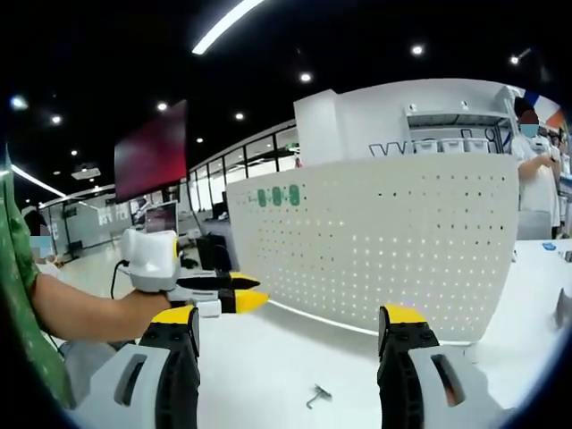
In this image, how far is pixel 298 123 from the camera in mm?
2770

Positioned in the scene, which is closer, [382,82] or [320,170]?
[320,170]

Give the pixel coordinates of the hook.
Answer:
[316, 395]

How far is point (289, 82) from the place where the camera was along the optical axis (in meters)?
2.65

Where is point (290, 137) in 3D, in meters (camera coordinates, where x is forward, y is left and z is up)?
(3.794, -0.018, 1.816)

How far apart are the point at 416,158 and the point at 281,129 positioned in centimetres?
415.9

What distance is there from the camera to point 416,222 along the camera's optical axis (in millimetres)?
256

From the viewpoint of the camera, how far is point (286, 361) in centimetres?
30.8

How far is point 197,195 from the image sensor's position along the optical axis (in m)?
5.29

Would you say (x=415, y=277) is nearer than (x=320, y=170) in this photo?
Yes

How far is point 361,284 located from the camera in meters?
0.34

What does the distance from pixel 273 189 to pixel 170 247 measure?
28.8cm

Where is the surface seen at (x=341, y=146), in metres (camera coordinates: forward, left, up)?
(2.464, -0.748, 1.070)

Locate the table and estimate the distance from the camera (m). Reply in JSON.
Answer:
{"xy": [268, 358], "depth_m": 0.318}

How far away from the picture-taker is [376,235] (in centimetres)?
30.6

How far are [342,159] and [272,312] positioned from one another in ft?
7.94

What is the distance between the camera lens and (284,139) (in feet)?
12.78

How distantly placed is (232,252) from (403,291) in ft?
8.16
